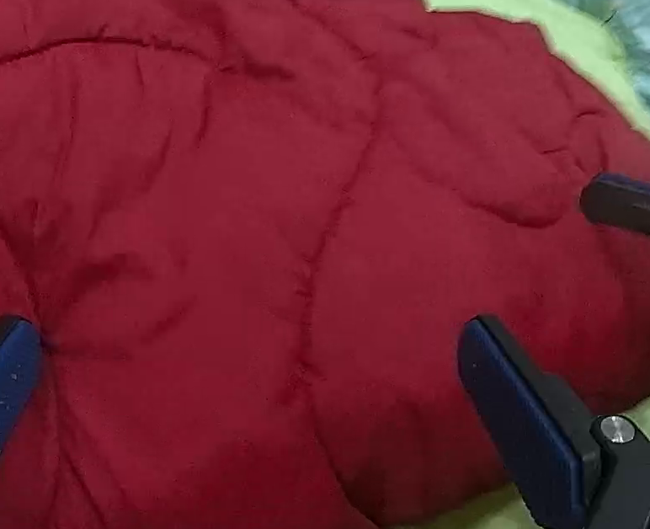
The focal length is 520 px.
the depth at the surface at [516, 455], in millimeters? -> 93 millimeters
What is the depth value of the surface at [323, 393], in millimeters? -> 139 millimeters
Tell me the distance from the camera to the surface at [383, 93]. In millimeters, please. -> 216 millimeters
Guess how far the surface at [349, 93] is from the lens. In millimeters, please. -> 206 millimeters
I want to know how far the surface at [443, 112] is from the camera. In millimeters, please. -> 220 millimeters
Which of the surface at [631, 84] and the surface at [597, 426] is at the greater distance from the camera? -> the surface at [631, 84]
